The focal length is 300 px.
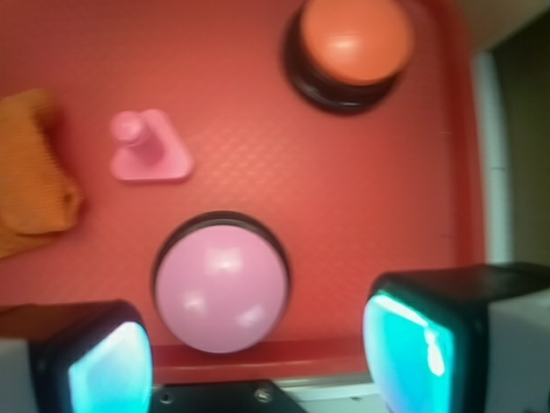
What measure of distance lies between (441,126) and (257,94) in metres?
0.139

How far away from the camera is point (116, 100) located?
0.611 ft

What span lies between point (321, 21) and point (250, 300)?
16.6 cm

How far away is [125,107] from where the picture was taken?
187 mm

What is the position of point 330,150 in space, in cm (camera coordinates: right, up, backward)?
(3.8, 3.8, -20.3)

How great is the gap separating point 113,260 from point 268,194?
109mm

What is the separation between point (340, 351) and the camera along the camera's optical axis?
0.189 m

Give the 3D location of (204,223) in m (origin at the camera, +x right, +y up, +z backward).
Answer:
(-0.040, -0.010, -0.165)

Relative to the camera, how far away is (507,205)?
23.4 cm

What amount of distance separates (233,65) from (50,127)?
4.91 inches

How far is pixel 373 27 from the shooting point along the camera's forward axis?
17.5 centimetres

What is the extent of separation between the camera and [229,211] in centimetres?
18.2

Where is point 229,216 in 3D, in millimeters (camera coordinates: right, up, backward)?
(-27, -6, -175)

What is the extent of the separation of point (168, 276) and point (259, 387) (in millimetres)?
90

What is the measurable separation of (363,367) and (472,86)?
0.698ft

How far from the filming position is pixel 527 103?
0.218 metres

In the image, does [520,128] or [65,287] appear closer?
[65,287]

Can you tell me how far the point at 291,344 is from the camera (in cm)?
19.1

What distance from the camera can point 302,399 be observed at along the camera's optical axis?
0.613ft

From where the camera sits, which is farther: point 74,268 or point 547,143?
point 547,143

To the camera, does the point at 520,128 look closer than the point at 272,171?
No
